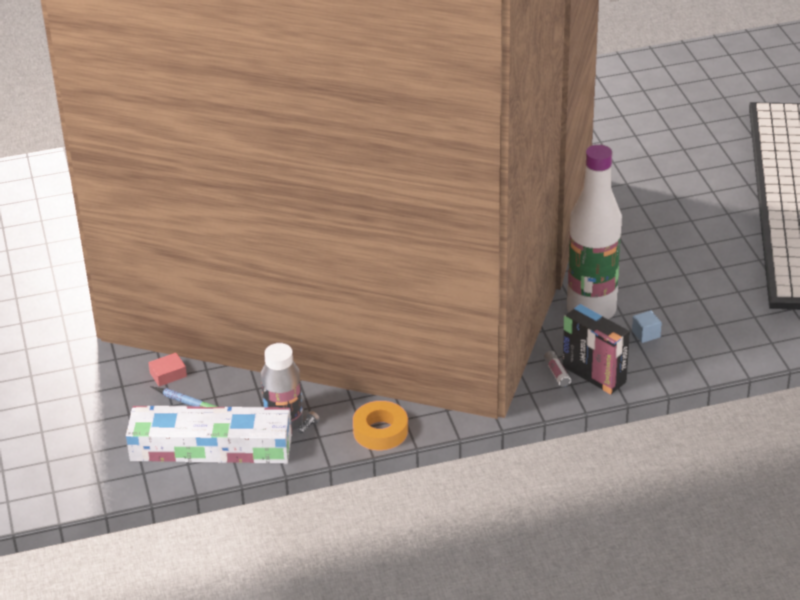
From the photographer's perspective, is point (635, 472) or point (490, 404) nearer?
point (490, 404)

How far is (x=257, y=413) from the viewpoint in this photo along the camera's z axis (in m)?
2.147

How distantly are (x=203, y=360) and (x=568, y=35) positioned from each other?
577 millimetres

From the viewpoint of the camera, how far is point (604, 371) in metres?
2.201

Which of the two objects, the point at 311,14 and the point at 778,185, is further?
the point at 778,185

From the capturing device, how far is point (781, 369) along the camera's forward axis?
224.1 cm

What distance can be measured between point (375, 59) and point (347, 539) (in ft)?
3.971

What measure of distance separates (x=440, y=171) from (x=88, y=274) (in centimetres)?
49.6

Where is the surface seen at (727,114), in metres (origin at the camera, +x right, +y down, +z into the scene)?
(0.453, -0.257, 2.650)

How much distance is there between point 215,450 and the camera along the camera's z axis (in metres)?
2.133

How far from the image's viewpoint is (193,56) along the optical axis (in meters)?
1.997

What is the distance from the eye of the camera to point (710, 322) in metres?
2.310

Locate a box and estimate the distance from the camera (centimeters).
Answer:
(209,434), 212.3 centimeters

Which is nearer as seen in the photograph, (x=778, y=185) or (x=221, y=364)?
(x=221, y=364)

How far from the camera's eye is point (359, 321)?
2.160m

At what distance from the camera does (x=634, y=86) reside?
271.0 centimetres

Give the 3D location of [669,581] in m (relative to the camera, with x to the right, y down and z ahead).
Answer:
(0.406, 0.424, 2.887)

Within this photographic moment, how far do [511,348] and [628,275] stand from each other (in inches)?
11.47

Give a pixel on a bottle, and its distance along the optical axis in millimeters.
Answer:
[595,238], 2233 millimeters
